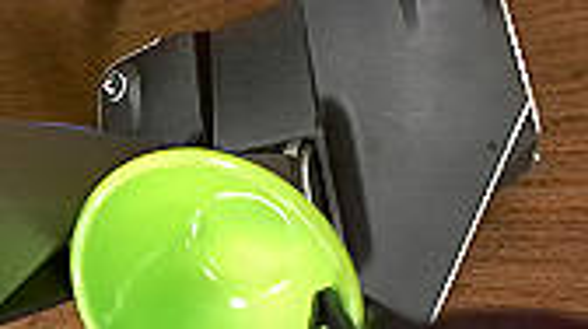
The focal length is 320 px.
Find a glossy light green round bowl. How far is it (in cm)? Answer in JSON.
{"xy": [208, 250], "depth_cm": 16.4}
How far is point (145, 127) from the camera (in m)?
0.54
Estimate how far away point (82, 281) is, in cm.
12.7
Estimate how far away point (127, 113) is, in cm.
56.1
